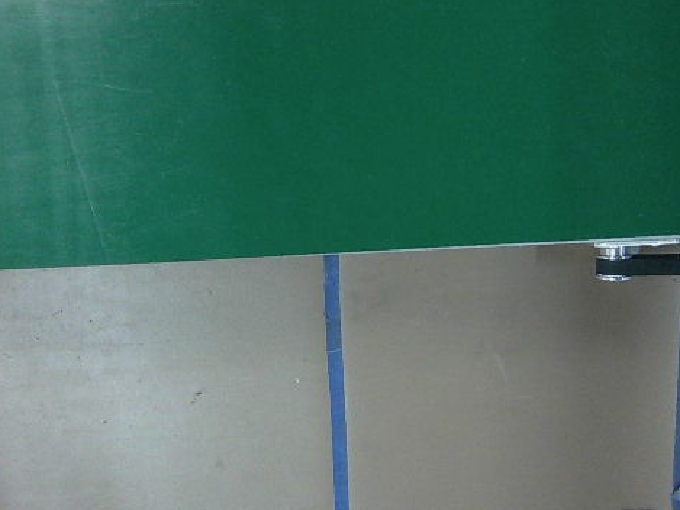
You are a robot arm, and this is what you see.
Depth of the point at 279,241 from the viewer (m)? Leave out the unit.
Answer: 0.370
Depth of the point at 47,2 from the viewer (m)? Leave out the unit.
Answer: 0.359
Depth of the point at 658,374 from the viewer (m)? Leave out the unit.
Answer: 0.448
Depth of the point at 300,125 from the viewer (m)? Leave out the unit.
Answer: 0.363
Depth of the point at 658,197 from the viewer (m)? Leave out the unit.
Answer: 0.362
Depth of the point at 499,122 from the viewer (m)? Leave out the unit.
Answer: 0.360
